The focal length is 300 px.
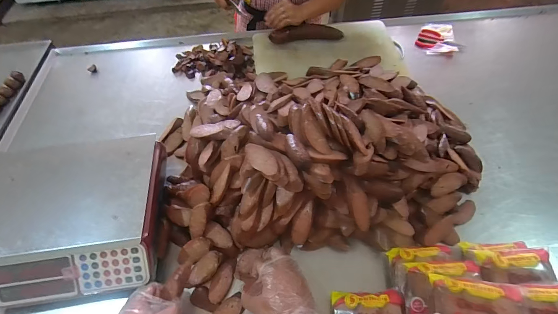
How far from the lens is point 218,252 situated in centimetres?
60.5

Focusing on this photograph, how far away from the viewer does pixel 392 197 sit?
590 millimetres

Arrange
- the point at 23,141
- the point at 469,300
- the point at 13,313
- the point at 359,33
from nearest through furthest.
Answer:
the point at 469,300, the point at 13,313, the point at 23,141, the point at 359,33

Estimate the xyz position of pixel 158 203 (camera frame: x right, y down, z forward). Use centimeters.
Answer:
(-26.2, 10.1, 64.8)

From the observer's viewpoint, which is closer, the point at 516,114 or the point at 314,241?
the point at 314,241

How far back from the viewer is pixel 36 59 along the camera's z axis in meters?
0.992

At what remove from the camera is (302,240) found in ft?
1.968

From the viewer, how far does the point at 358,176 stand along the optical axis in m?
0.566

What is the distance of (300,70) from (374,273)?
1.906 ft

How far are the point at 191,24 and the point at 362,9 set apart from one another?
4.526ft

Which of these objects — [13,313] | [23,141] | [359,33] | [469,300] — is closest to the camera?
[469,300]

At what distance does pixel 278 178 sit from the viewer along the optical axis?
55.4 centimetres

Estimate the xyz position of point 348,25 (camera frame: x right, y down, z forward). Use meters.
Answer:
(0.227, -0.431, 0.977)

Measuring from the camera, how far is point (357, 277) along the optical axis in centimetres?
60.7

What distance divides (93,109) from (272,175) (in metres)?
0.648

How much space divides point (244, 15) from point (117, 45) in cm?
45.4

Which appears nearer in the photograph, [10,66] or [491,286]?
[491,286]

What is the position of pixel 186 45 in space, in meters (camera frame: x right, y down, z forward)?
(-0.316, -0.380, 1.016)

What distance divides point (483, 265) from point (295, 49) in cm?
74.0

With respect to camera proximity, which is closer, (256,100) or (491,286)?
(491,286)

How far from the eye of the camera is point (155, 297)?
512 mm

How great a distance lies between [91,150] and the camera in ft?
2.139

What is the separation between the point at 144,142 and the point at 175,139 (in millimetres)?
142
